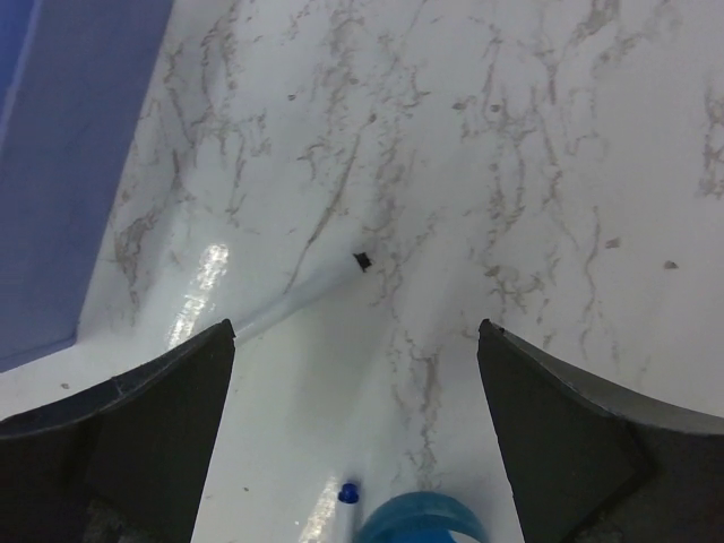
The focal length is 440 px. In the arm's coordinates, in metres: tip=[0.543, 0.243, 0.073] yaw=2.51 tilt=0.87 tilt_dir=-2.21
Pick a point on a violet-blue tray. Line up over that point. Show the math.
Violet-blue tray: at (68, 170)
Spot straight below the gripper: (354, 318)
Gap right in the picture ~ -0.103 m
Gap up in the picture ~ 0.059 m
Picture right, in the arm's axes = (cos(yaw), sin(yaw)) = (cos(2.51), sin(2.51)) = (-0.807, 0.590)
Picture up, in the arm's axes = (-sin(yaw), cos(yaw)) = (-0.590, -0.807)
Move = gap right * picture right + gap up * picture up = -0.103 * (-0.807, 0.590) + 0.059 * (-0.590, -0.807) = (0.048, -0.108) m
Target = tip + move = (0.543, 0.243) + (0.048, -0.108) = (0.591, 0.135) m
Length of the move = sqrt(0.048**2 + (-0.108)**2) = 0.118 m
Already lined up (within 0.02 m)? 0.118 >= 0.02, so no
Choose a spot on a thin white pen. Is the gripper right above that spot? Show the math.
Thin white pen: at (289, 303)
Spot straight below the gripper: (354, 318)
Gap right in the picture ~ -0.029 m
Gap up in the picture ~ 0.007 m
Picture right, in the arm's axes = (cos(yaw), sin(yaw)) = (cos(2.51), sin(2.51)) = (-0.807, 0.590)
Picture up, in the arm's axes = (-sin(yaw), cos(yaw)) = (-0.590, -0.807)
Move = gap right * picture right + gap up * picture up = -0.029 * (-0.807, 0.590) + 0.007 * (-0.590, -0.807) = (0.019, -0.023) m
Target = tip + move = (0.543, 0.243) + (0.019, -0.023) = (0.562, 0.220) m
Length of the move = sqrt(0.019**2 + (-0.023)**2) = 0.030 m
Lined up (within 0.02 m)? 0.030 >= 0.02, so no
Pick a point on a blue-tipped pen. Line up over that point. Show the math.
Blue-tipped pen: at (348, 493)
Spot straight below the gripper: (354, 318)
Gap right in the picture ~ -0.003 m
Gap up in the picture ~ -0.078 m
Picture right, in the arm's axes = (cos(yaw), sin(yaw)) = (cos(2.51), sin(2.51)) = (-0.807, 0.590)
Picture up, in the arm's axes = (-sin(yaw), cos(yaw)) = (-0.590, -0.807)
Move = gap right * picture right + gap up * picture up = -0.003 * (-0.807, 0.590) + (-0.078) * (-0.590, -0.807) = (0.048, 0.061) m
Target = tip + move = (0.543, 0.243) + (0.048, 0.061) = (0.591, 0.304) m
Length of the move = sqrt(0.048**2 + 0.061**2) = 0.078 m
Already lined up (within 0.02 m)? 0.078 >= 0.02, so no
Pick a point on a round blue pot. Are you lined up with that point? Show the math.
Round blue pot: at (424, 524)
Spot straight below the gripper: (354, 318)
Gap right in the picture ~ 0.028 m
Gap up in the picture ~ -0.082 m
Picture right, in the arm's axes = (cos(yaw), sin(yaw)) = (cos(2.51), sin(2.51)) = (-0.807, 0.590)
Picture up, in the arm's axes = (-sin(yaw), cos(yaw)) = (-0.590, -0.807)
Move = gap right * picture right + gap up * picture up = 0.028 * (-0.807, 0.590) + (-0.082) * (-0.590, -0.807) = (0.026, 0.083) m
Target = tip + move = (0.543, 0.243) + (0.026, 0.083) = (0.569, 0.326) m
Length of the move = sqrt(0.026**2 + 0.083**2) = 0.087 m
Lined up (within 0.02 m)? 0.087 >= 0.02, so no
